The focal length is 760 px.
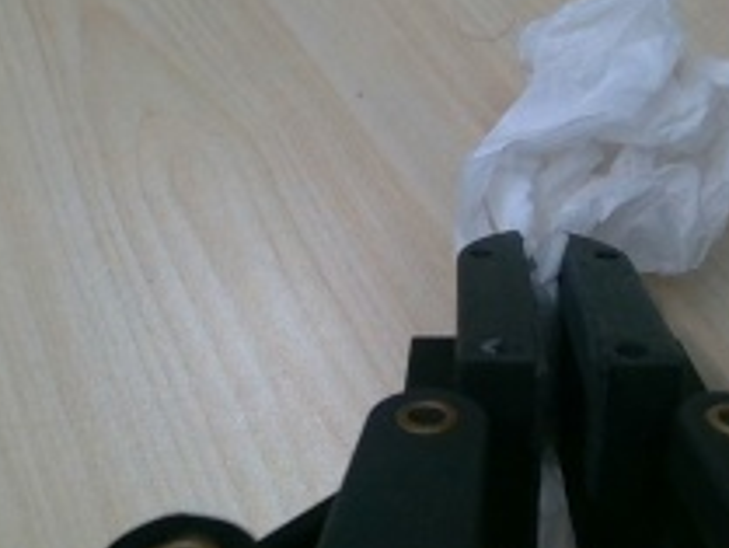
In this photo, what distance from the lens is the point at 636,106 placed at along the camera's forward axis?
0.340 feet

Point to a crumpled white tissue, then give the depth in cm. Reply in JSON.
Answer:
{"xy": [629, 148], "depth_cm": 10.7}

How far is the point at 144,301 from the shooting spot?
0.498ft

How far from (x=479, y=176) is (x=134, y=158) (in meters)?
0.082

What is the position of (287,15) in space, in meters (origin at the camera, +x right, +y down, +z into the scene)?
(-0.017, -0.057, 0.168)

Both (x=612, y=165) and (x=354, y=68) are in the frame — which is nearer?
(x=612, y=165)

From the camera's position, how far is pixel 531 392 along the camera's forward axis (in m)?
0.074

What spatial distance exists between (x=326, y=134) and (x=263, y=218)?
2.1 cm

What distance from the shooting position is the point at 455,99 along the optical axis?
5.84 inches

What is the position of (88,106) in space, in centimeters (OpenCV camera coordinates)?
(-6.0, -3.7, 17.5)

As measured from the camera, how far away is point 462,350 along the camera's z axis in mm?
76

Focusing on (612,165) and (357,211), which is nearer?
(612,165)

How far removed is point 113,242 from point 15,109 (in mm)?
47

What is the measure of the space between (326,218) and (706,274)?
0.070 m

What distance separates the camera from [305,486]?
0.426ft

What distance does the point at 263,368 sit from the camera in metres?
0.140

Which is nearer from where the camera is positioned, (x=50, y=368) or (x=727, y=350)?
(x=727, y=350)

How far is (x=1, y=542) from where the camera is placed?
142mm
